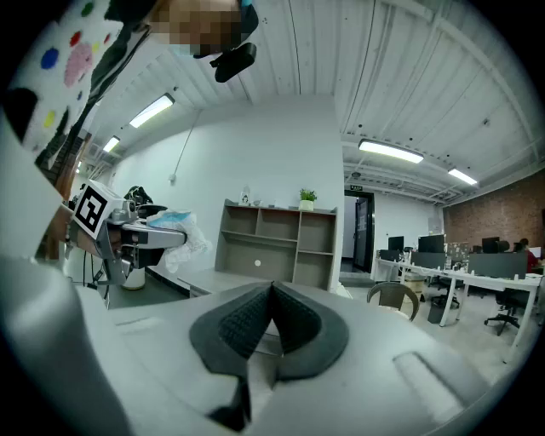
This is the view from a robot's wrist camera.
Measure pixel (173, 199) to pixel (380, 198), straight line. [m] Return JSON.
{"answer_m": 4.69}
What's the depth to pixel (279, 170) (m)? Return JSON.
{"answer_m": 1.12}
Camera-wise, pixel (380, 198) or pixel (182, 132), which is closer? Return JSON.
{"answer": "pixel (182, 132)"}
